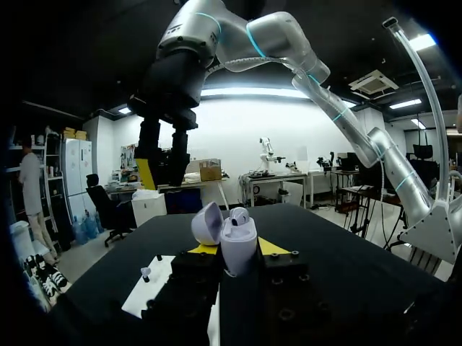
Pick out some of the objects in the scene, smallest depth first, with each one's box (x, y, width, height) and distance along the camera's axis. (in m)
white earbud: [230, 207, 19, 19], 0.107 m
white cabinet: [131, 194, 36, 33], 1.841 m
cardboard box: [199, 159, 23, 23], 2.396 m
cardboard box: [186, 160, 14, 13], 2.872 m

